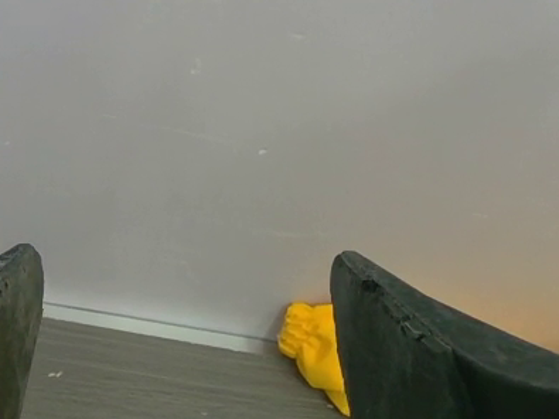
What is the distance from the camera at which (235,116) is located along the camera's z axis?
44.2 centimetres

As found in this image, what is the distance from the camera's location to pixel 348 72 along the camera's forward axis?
0.423 metres

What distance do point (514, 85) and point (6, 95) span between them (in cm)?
35.5

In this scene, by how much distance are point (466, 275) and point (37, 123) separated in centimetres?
40.2

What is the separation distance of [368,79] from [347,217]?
0.135 metres

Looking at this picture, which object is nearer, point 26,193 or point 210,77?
point 210,77

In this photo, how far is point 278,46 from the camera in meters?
0.403

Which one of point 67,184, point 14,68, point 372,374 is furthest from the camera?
point 67,184

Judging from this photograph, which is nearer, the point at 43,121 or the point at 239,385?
the point at 43,121

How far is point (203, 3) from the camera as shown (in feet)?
1.236

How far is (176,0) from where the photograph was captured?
374 millimetres

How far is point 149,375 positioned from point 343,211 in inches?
9.20

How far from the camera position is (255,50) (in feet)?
1.326

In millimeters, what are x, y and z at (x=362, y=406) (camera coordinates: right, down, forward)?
(16, 39, 126)

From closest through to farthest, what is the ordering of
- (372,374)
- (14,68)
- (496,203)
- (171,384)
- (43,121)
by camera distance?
(372,374), (14,68), (43,121), (496,203), (171,384)

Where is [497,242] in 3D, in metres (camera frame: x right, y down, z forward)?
(0.186, 0.028, 0.561)

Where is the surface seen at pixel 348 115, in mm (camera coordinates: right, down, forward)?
(48, -68, 449)

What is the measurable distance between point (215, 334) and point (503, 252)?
0.279m

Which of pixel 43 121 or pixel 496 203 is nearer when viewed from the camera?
pixel 43 121

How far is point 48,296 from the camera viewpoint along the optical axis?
22.61 inches

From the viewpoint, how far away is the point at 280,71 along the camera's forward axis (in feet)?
1.371

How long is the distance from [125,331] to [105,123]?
0.765 feet

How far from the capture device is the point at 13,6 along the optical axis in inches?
14.34
